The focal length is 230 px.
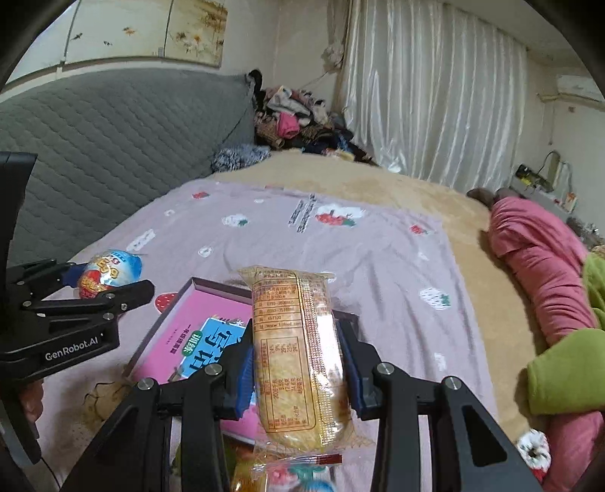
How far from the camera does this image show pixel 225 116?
109.5cm

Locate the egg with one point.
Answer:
(110, 272)

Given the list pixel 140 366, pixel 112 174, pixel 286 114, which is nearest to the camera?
pixel 140 366

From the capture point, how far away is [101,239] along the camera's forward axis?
0.49 meters

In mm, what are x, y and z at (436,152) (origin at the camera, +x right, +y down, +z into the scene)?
(1424, -1169, 1916)

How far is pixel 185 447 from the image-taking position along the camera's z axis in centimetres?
4.0

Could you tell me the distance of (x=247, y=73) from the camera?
55.76 inches

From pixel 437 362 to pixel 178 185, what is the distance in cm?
108.2

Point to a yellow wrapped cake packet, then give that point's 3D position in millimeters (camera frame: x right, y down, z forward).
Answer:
(299, 360), at (0, 39, 90)

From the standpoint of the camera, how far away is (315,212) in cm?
67.8

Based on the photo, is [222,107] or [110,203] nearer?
[110,203]

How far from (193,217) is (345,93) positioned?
2.13m

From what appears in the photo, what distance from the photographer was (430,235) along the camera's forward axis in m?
0.63

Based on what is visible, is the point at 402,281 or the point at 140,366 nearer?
the point at 140,366

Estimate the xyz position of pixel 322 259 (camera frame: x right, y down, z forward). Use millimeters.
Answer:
(47, -10, 493)

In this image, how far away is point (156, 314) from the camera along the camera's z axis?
353 millimetres

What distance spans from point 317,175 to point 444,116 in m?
1.88

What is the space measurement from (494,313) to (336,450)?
55.1cm

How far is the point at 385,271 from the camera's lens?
47.1 cm
